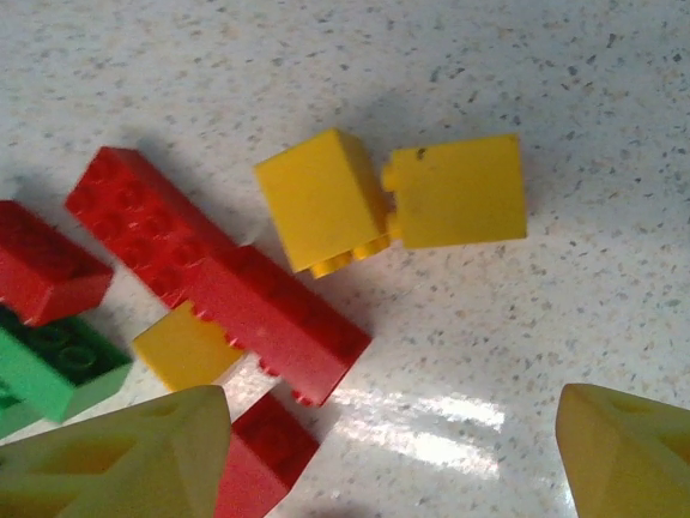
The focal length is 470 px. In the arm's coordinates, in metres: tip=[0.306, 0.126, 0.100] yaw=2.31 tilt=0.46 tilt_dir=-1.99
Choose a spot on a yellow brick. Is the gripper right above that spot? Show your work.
Yellow brick: at (459, 191)
Where the gripper would land: (436, 317)
Gap right in the picture: about 0.011 m
Gap up in the picture: about 0.046 m
Picture right, in the arm's axes = (cos(yaw), sin(yaw)) = (cos(2.31), sin(2.31)) = (-0.674, 0.739)
Picture up, in the arm's axes = (-sin(yaw), cos(yaw)) = (-0.739, -0.674)
Move = gap right * picture right + gap up * picture up = 0.011 * (-0.674, 0.739) + 0.046 * (-0.739, -0.674) = (-0.041, -0.023) m
Goal = tip + move = (0.306, 0.126) + (-0.041, -0.023) = (0.265, 0.103) m
Length of the move = sqrt((-0.041)^2 + (-0.023)^2) = 0.047 m
Lined up (within 0.02 m)? 0.047 >= 0.02, so no
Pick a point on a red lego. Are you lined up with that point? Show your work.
Red lego: at (52, 278)
Where the gripper would land: (436, 317)
Gap right in the picture: about -0.147 m
Gap up in the picture: about 0.016 m
Picture right, in the arm's axes = (cos(yaw), sin(yaw)) = (cos(2.31), sin(2.31)) = (-0.674, 0.739)
Picture up, in the arm's axes = (-sin(yaw), cos(yaw)) = (-0.739, -0.674)
Move = gap right * picture right + gap up * picture up = -0.147 * (-0.674, 0.739) + 0.016 * (-0.739, -0.674) = (0.087, -0.119) m
Goal = tip + move = (0.306, 0.126) + (0.087, -0.119) = (0.393, 0.007) m
Length of the move = sqrt(0.087^2 + (-0.119)^2) = 0.147 m
Lined up (within 0.02 m)? 0.147 >= 0.02, so no
